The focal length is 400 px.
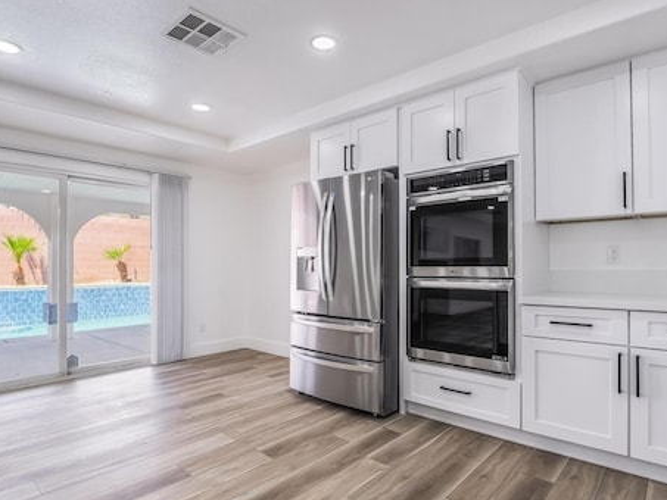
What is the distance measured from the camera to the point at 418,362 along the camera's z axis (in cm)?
299

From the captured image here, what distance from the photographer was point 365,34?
2541mm

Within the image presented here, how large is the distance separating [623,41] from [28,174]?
496cm

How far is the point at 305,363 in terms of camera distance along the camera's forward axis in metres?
3.47

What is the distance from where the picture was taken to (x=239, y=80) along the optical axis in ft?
10.5

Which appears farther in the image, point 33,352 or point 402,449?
point 33,352

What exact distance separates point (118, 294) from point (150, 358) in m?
0.83

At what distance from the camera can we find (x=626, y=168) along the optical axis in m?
2.45

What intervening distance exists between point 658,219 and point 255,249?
14.6 feet

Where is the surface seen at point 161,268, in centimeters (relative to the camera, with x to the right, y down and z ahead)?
(-200, 22, 478)

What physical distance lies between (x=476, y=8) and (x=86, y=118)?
10.6 ft

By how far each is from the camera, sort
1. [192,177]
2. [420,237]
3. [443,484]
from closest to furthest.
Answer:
1. [443,484]
2. [420,237]
3. [192,177]

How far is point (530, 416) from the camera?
244 cm

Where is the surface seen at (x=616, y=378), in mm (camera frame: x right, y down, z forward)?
(1566, 715, 2156)

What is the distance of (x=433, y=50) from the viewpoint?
2705mm

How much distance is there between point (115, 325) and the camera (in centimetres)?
491

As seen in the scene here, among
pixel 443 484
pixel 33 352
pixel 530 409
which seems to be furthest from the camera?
pixel 33 352

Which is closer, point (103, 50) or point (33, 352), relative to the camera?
point (103, 50)

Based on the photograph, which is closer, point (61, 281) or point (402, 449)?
point (402, 449)

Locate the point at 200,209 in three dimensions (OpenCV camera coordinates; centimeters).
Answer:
(-169, -51, 526)

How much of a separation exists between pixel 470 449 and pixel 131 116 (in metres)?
3.99

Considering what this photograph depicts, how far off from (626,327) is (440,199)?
1.36 m

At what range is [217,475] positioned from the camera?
86.2 inches
